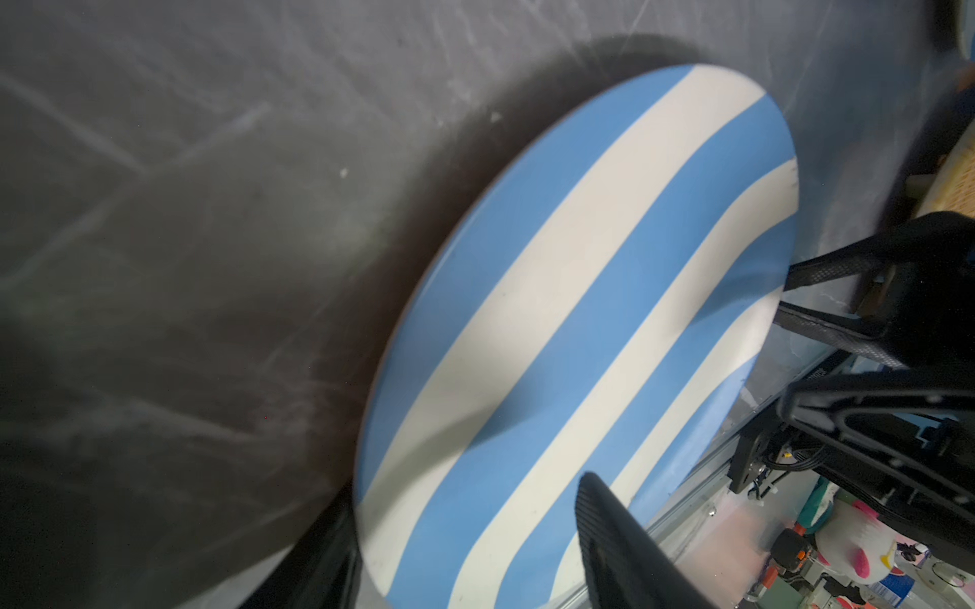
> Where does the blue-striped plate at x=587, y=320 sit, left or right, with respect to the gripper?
Horizontally, the blue-striped plate at x=587, y=320 is offset from the gripper to the right.
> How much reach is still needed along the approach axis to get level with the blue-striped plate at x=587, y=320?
The forward distance from the fingertips along the tool axis to the blue-striped plate at x=587, y=320 is 0.029 m.
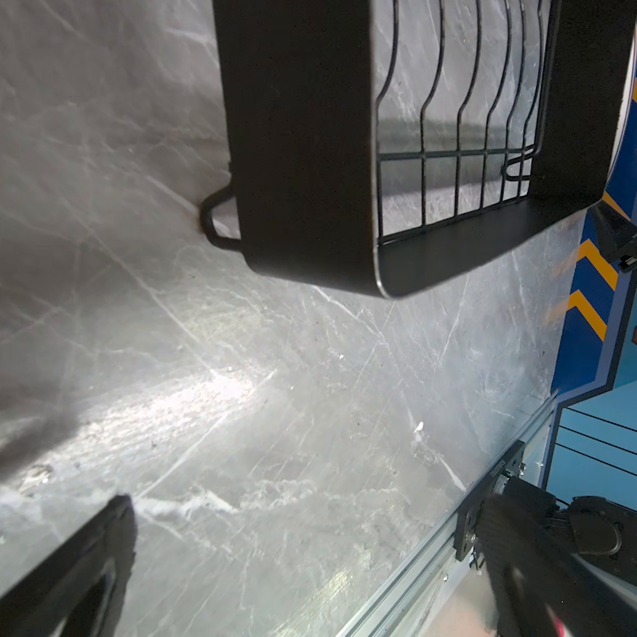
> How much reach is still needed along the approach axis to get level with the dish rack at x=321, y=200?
The forward distance from the fingertips along the tool axis to the dish rack at x=321, y=200 is 0.019 m.
